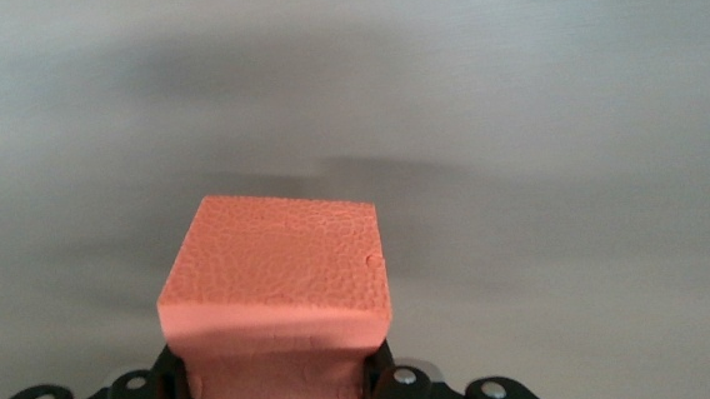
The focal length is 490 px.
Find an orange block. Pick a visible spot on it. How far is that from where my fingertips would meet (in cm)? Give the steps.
Where the fingertips would meet: pixel (281, 334), depth ≈ 16.4 cm
Orange block: pixel (275, 300), depth ≈ 12.4 cm
Forward = object depth − fingertip depth = 12.4 − 16.4 = -4.0 cm
Right of the fingertips ≈ 0.1 cm
Down from the fingertips ≈ -2.3 cm
Distance = √(forward² + right² + down²) = √((-4.0)² + 0.1² + (-2.3)²) = 4.6 cm
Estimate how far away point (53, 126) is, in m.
0.23
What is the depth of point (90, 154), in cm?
23.4
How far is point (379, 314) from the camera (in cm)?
12.3
